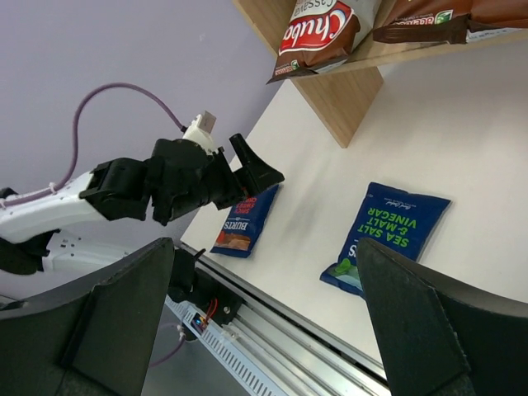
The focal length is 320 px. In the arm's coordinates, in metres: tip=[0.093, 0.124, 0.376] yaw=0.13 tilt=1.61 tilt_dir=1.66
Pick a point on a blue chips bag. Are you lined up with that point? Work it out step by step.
Blue chips bag: pixel (397, 218)
Spot straight below the gripper: (463, 393)
Offset right in the picture ≈ 0.004 m
Offset up in the picture ≈ 0.234 m
Picture right, in the arm's axes = (cos(yaw), sin(yaw)) = (cos(0.13), sin(0.13)) = (0.992, 0.130)
Picture up, in the arm's axes = (-sin(yaw), cos(yaw)) = (-0.130, 0.992)
Move = offset right · picture right + offset up · picture up = 0.004 · (0.992, 0.130) + 0.234 · (-0.130, 0.992) = (-0.026, 0.233) m
New position = tip + move = (0.093, 0.124) + (-0.026, 0.233) = (0.067, 0.357) m
Distance to move = √((-0.026)² + 0.233²) = 0.234 m
Lined up (within 0.02 m)? 0.234 ≥ 0.02, so no
